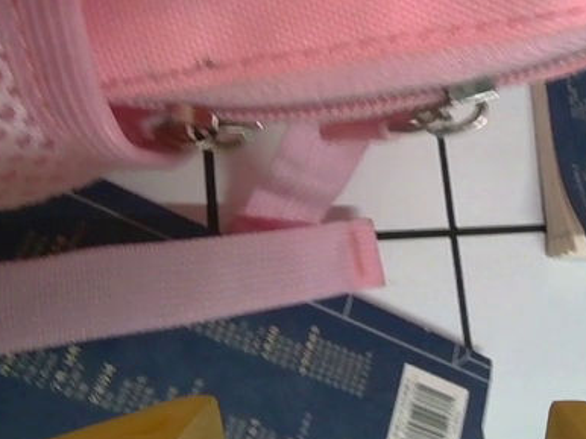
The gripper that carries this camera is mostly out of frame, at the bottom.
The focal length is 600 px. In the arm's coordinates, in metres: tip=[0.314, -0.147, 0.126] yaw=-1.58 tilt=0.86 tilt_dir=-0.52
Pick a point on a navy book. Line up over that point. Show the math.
Navy book: at (302, 397)
Spot straight below the gripper: (211, 399)
Gap right in the picture ≈ 0.030 m
Gap up in the picture ≈ 0.000 m
Picture right, in the arm's axes = (cos(yaw), sin(yaw)) = (cos(-1.58), sin(-1.58)) = (-0.009, -1.000)
Picture up, in the arm's axes = (-sin(yaw), cos(yaw)) = (1.000, -0.009)
Move = gap right × picture right + gap up × picture up = 0.030 × (-0.009, -1.000) + 0.000 × (1.000, -0.009) = (0.000, -0.030) m
Target = tip + move = (0.314, -0.147) + (0.000, -0.030) = (0.314, -0.177) m
Length of the move = √(0.000² + (-0.030)²) = 0.030 m
Lined up already (within 0.02 m)? 0.030 ≥ 0.02, so no
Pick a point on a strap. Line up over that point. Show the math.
Strap: at (120, 290)
Spot straight below the gripper: (211, 399)
Gap right in the picture ≈ -0.030 m
Gap up in the picture ≈ 0.031 m
Picture right, in the arm's axes = (cos(yaw), sin(yaw)) = (cos(-1.58), sin(-1.58)) = (-0.009, -1.000)
Picture up, in the arm's axes = (-sin(yaw), cos(yaw)) = (1.000, -0.009)
Move = gap right × picture right + gap up × picture up = -0.030 × (-0.009, -1.000) + 0.031 × (1.000, -0.009) = (0.031, 0.030) m
Target = tip + move = (0.314, -0.147) + (0.031, 0.030) = (0.345, -0.117) m
Length of the move = √(0.031² + 0.030²) = 0.043 m
Lined up already (within 0.02 m)? 0.043 ≥ 0.02, so no
